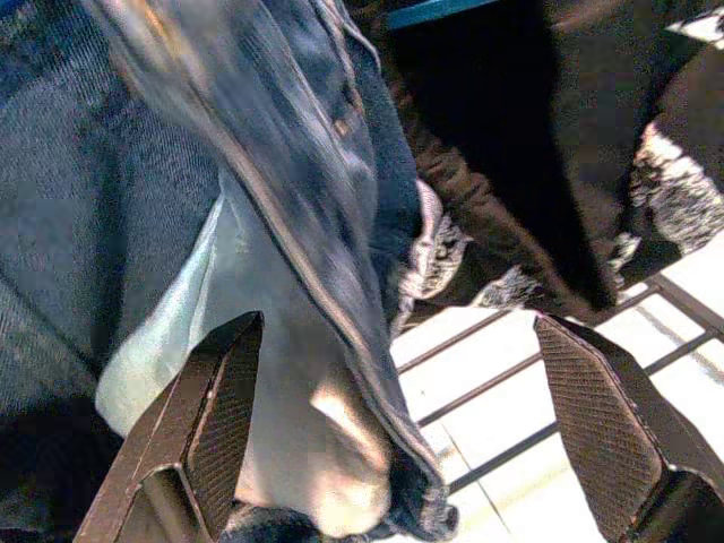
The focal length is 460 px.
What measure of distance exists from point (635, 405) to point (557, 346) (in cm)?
2.9

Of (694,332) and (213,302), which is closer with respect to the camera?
(213,302)

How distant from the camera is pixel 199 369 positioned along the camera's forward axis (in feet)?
0.276

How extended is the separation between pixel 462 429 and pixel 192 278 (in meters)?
0.762

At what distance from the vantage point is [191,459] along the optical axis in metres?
0.070

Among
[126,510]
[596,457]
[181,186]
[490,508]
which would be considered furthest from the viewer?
[490,508]

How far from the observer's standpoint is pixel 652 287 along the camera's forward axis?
0.842 m

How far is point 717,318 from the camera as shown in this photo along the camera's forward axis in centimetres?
77.7

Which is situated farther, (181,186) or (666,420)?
(181,186)

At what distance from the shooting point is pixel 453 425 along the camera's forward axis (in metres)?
0.807

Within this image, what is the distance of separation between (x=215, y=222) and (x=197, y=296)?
0.072 ft

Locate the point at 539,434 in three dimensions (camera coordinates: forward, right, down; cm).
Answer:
(76.6, 29.7, 28.5)

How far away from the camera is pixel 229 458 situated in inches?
3.27

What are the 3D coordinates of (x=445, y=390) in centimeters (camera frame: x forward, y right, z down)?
(84.1, 15.3, 23.2)

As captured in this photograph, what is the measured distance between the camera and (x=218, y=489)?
80 millimetres

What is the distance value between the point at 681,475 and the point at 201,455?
7.2 centimetres

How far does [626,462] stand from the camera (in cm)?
7.6

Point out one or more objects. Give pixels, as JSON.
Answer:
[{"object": "jeans", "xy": [283, 284]}]
